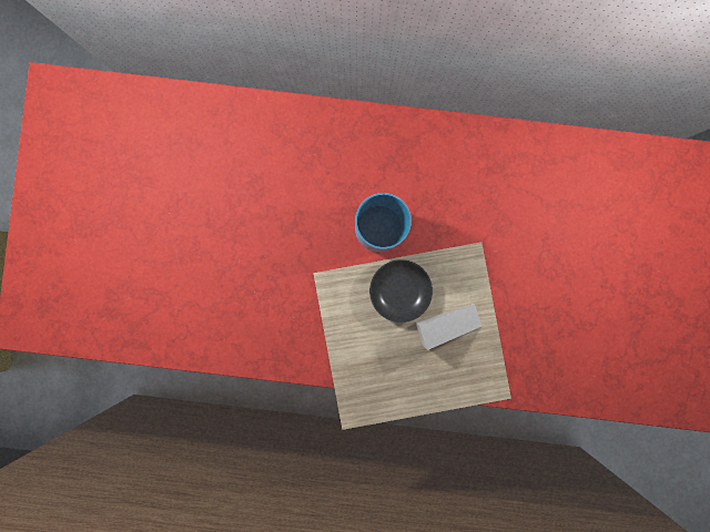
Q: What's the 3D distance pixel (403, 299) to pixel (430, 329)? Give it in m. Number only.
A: 0.089
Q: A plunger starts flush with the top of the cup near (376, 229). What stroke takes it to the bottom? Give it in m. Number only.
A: 0.141
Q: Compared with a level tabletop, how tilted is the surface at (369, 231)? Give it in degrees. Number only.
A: 0
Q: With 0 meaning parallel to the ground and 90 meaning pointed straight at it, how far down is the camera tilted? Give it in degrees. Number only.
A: 89
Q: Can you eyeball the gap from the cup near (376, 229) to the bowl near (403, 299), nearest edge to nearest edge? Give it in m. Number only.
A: 0.023
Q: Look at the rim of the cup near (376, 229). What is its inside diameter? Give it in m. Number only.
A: 0.093
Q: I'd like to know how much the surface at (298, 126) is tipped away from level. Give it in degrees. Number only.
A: 0
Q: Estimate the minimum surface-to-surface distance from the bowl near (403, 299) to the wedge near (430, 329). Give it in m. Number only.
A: 0.010
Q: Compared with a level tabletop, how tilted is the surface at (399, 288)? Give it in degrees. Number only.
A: 0
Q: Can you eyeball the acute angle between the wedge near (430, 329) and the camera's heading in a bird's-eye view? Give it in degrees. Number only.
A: 77
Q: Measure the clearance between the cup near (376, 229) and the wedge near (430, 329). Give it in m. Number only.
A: 0.161
